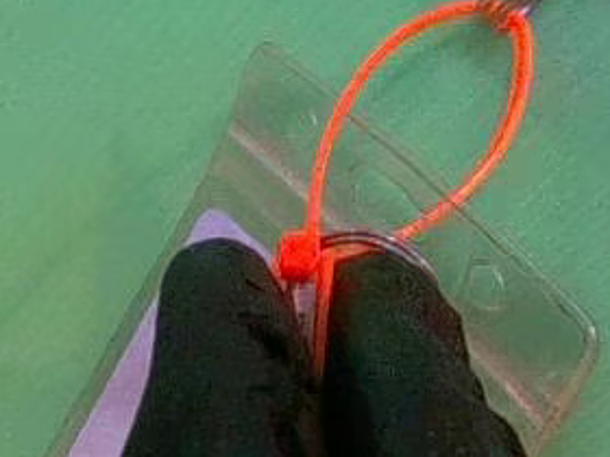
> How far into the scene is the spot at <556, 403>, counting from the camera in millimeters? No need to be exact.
112
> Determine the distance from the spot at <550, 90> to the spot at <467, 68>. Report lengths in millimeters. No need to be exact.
10
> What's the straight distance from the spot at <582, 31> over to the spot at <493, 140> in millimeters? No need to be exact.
16
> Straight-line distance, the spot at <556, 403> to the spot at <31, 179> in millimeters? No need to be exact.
85
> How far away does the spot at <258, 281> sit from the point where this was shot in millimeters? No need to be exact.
90
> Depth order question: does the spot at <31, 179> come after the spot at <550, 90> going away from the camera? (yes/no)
yes
